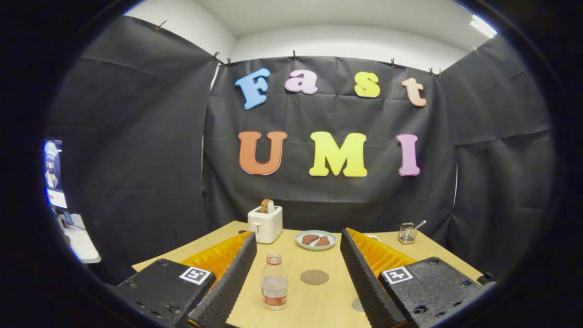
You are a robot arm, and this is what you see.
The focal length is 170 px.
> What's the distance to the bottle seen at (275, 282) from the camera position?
0.278 metres
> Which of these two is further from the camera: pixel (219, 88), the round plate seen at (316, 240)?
Pixel (219, 88)
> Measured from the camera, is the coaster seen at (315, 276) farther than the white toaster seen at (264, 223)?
No
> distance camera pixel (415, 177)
0.940 metres
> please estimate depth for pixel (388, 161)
0.979 metres
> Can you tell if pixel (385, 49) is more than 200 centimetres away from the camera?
No
